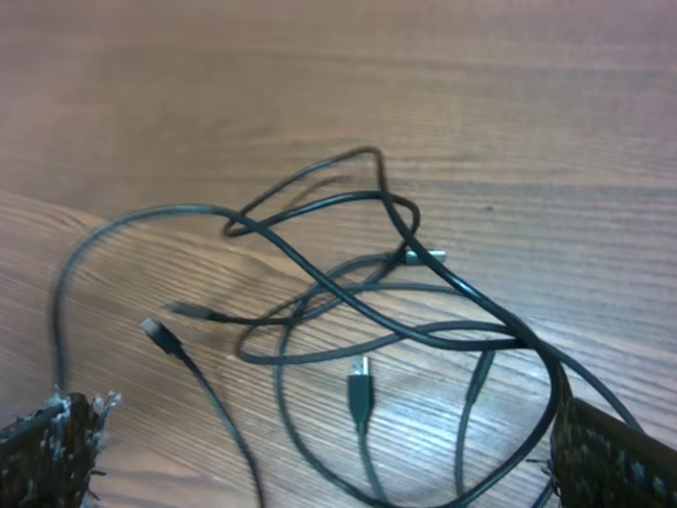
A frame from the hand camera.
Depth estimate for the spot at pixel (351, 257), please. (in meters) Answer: The spot at pixel (351, 257) lies at roughly 0.347 m from the camera.
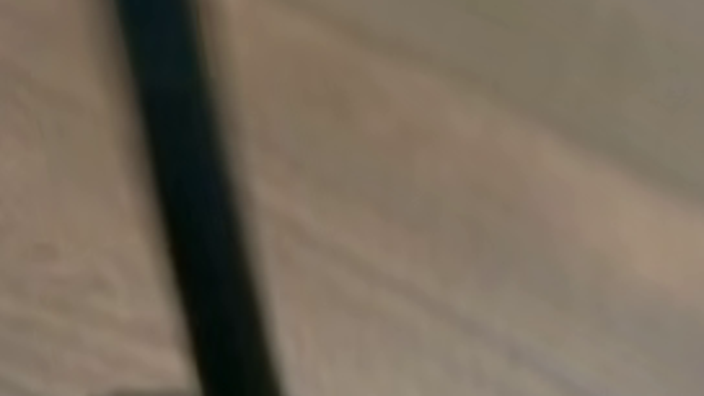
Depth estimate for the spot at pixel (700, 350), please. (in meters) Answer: The spot at pixel (700, 350) lies at roughly 0.413 m from the camera.
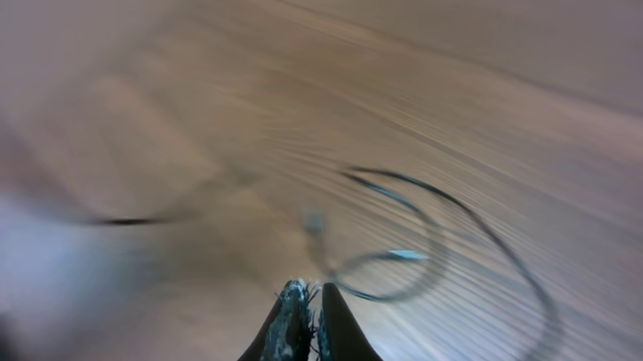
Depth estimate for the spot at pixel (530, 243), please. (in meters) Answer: The spot at pixel (530, 243) lies at roughly 0.350 m from the camera.
